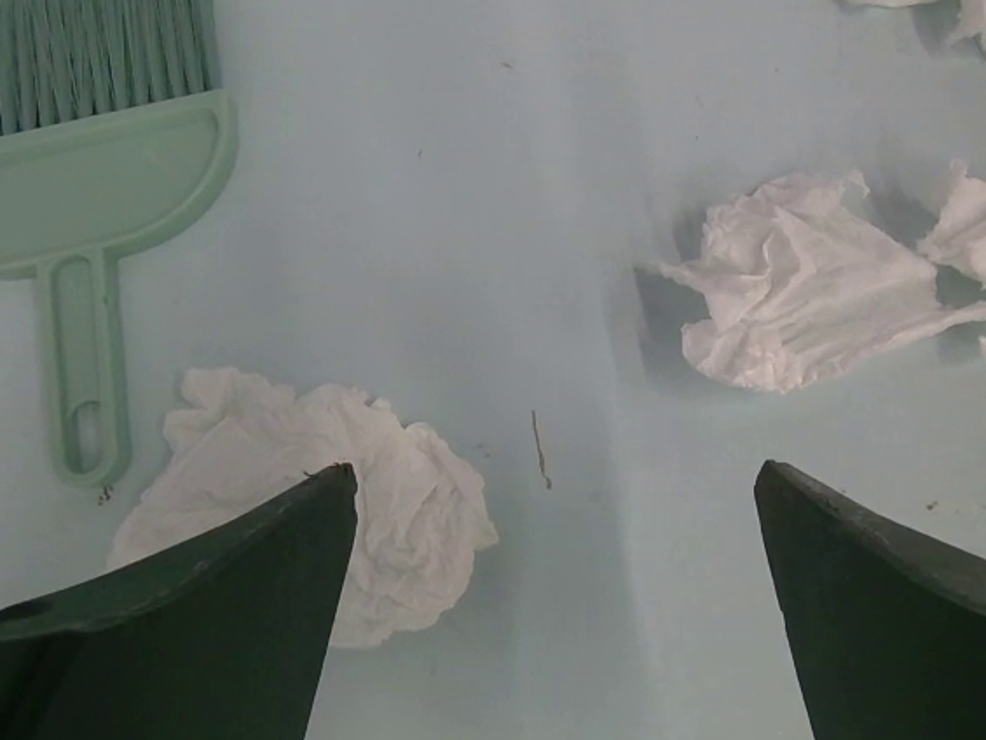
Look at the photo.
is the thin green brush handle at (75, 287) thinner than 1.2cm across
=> no
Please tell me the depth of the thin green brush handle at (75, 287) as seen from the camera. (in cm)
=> ~22.9cm
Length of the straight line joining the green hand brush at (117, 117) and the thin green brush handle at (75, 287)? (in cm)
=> ~6.3cm
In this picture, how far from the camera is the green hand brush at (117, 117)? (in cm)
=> ~23.9cm
